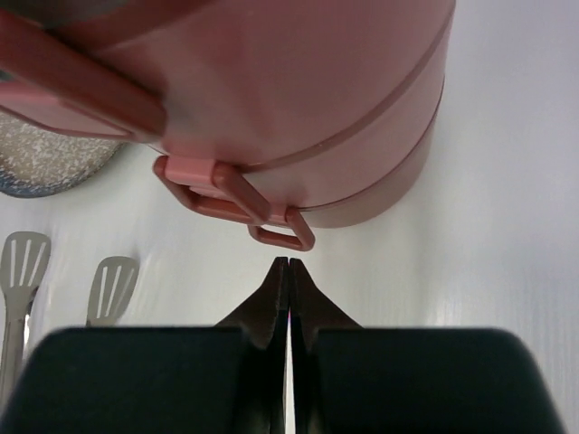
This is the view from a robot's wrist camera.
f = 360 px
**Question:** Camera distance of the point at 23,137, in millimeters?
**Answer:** 391mm.

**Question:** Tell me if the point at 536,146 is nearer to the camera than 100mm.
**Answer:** No.

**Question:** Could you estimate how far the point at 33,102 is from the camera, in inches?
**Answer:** 2.9in.

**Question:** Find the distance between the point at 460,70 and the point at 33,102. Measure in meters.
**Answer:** 0.279m.

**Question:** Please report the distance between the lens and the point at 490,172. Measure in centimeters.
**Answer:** 24.7cm.

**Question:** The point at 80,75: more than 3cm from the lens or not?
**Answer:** Yes.

